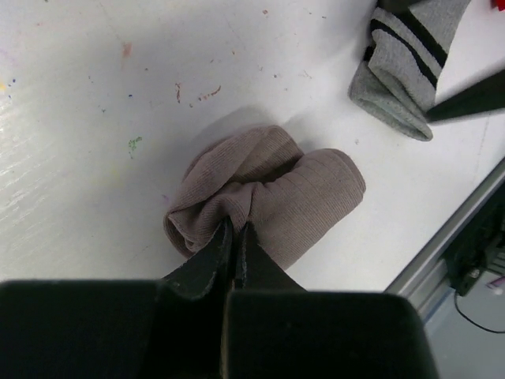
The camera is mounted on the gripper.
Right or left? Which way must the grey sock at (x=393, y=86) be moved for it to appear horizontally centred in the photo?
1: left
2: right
1
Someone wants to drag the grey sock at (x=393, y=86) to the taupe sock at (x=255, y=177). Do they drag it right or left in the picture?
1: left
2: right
1
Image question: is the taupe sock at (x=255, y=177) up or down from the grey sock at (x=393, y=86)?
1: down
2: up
1
